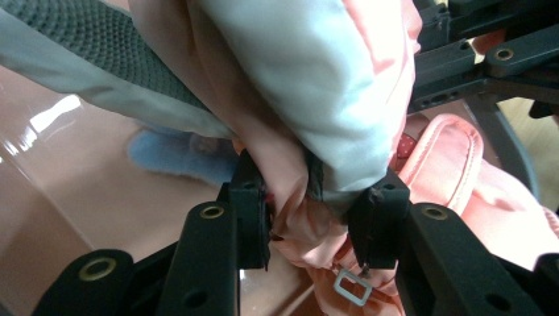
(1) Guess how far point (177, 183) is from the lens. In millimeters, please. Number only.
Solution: 154
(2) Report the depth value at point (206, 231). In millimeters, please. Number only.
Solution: 65
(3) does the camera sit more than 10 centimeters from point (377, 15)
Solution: No.
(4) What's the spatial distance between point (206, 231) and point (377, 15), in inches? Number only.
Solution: 2.4
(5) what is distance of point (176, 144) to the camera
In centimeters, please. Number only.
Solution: 15.5
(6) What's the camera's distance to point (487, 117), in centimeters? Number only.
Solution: 14.8
